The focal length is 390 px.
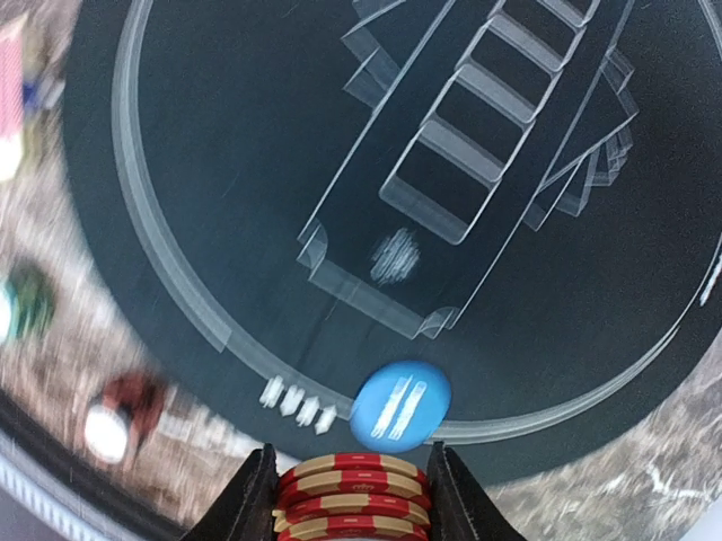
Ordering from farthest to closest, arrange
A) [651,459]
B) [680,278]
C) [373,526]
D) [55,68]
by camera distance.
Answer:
1. [651,459]
2. [680,278]
3. [55,68]
4. [373,526]

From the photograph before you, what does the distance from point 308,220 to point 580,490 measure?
26.8 cm

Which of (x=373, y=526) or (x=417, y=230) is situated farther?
(x=417, y=230)

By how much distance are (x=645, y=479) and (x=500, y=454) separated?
166mm

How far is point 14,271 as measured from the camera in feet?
0.585

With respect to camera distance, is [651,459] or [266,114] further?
[651,459]

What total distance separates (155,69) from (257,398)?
0.178m

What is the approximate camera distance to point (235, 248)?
6.95 inches

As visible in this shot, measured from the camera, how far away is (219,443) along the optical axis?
201 millimetres

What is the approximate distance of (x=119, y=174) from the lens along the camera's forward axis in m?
0.168

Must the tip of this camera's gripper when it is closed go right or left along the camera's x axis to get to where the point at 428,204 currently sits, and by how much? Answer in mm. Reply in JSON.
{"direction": "right", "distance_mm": 35}

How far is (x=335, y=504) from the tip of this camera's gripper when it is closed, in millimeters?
29

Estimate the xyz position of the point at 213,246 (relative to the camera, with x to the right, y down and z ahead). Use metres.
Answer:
(-0.065, -0.012, 0.176)

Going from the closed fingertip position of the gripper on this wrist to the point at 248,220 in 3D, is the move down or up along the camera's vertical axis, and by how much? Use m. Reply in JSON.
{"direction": "up", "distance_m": 0.076}

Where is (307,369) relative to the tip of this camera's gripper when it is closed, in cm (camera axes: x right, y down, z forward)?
(-2.2, -0.3, 9.6)

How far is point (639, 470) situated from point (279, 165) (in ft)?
1.103

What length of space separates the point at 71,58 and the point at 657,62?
34.0 cm

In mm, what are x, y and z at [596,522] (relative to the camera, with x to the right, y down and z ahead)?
(204, 209, 229)

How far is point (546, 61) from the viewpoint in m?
0.160

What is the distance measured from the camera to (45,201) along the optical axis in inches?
6.72

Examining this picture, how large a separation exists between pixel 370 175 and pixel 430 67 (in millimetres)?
60

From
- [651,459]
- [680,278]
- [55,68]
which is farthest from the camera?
[651,459]

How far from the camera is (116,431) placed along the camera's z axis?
0.158 m

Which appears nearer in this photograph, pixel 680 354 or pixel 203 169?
pixel 203 169

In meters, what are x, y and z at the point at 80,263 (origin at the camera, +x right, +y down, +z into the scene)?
(-0.150, -0.004, 0.178)

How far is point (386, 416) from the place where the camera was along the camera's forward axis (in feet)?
0.629

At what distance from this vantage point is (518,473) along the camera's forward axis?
0.208 meters
